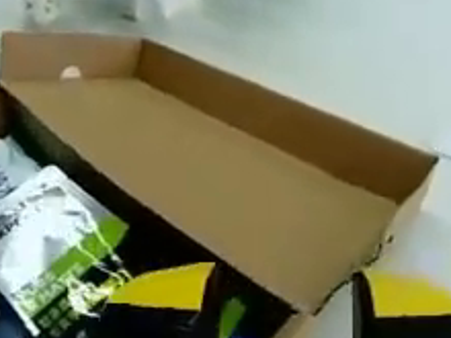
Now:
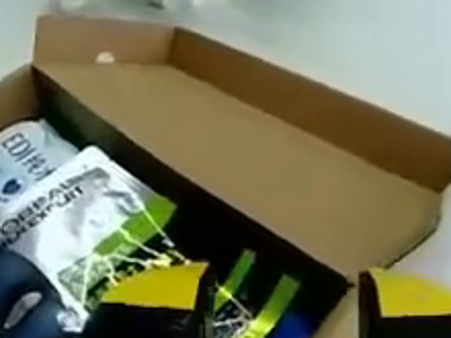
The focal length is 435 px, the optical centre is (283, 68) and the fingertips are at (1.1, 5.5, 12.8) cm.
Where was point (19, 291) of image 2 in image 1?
out of view
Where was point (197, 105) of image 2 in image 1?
[162, 119]
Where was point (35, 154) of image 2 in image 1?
out of view
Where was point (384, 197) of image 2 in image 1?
[345, 211]
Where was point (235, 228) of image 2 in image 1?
[182, 249]
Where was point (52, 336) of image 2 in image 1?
out of view
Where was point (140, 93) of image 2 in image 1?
[106, 108]
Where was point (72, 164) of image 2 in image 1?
[33, 183]
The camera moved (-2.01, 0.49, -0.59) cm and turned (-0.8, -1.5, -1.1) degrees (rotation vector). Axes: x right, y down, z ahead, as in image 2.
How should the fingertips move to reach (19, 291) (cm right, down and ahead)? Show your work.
Same point in image 1: out of view, so can't triangulate
Depth by eye ≈ 15.9 cm
Right of the camera ≈ -12.6 cm
Down from the camera ≈ 10.7 cm
Offset = (right, down, depth) - fingertips = (-12.6, 10.7, 15.9) - (1.1, 5.5, 12.8) = (-13.7, 5.2, 3.1) cm
Would the fingertips close on that exact spot? no
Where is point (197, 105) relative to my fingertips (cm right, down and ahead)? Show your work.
Same point in image 1: (162, 119)
Lens distortion: too large to triangulate
Depth by eye ≈ 32.5 cm
Right of the camera = (x - centre x) * depth / focal length = (197 - 283) * 32.5 / 435 = -6.4 cm
Down from the camera = (y - centre y) * depth / focal length = (105 - 68) * 32.5 / 435 = 2.8 cm
Offset = (right, down, depth) - fingertips = (-6.4, 2.8, 32.5) - (1.1, 5.5, 12.8) = (-7.5, -2.7, 19.7) cm
Would the fingertips close on that exact spot? no
